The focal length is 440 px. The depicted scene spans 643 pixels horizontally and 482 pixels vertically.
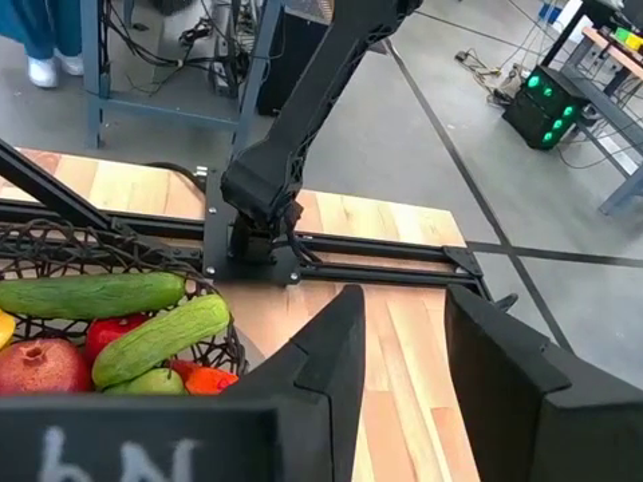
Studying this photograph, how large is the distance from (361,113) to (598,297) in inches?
72.69

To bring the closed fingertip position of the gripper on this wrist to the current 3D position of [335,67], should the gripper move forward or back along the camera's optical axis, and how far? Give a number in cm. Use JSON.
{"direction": "forward", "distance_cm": 33.6}

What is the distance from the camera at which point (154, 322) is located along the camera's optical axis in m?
0.371

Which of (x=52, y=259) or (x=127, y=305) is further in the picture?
(x=52, y=259)

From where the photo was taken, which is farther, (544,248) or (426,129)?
(426,129)

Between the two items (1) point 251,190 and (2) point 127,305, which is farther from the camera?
(1) point 251,190

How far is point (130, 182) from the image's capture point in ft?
2.084

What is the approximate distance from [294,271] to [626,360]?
2141 mm

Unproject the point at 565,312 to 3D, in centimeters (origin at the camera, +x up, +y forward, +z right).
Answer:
(-36.7, 209.2, 125.6)

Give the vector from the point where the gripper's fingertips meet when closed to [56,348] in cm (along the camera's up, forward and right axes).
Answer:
(-6.9, 25.5, -23.2)

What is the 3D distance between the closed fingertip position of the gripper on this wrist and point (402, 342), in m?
0.501

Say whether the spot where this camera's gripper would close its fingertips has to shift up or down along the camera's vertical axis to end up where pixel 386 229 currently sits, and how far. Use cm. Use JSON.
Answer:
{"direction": "up", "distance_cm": 3.8}

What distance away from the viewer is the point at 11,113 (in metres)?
1.851

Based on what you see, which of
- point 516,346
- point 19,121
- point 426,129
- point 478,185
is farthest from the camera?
point 426,129

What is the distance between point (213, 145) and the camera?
211.3 centimetres

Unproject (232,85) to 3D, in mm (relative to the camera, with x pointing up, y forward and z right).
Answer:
(757, 2113, -425)

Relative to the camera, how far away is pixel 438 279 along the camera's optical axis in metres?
0.671

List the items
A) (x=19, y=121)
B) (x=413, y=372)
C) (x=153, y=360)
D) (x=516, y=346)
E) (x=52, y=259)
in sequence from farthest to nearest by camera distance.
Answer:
(x=19, y=121) > (x=413, y=372) > (x=52, y=259) > (x=153, y=360) > (x=516, y=346)

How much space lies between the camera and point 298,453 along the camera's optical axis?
4.6 centimetres

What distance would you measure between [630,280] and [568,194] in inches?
31.24

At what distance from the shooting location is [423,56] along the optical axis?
13.310 feet

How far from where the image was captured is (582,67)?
11.572 ft

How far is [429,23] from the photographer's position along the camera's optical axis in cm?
491.1

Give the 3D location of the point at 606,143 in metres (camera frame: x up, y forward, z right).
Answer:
(0.828, 3.428, 2.424)

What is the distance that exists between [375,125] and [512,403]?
9.504 feet

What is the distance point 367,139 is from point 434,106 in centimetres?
100.8

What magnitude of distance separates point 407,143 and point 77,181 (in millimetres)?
2418
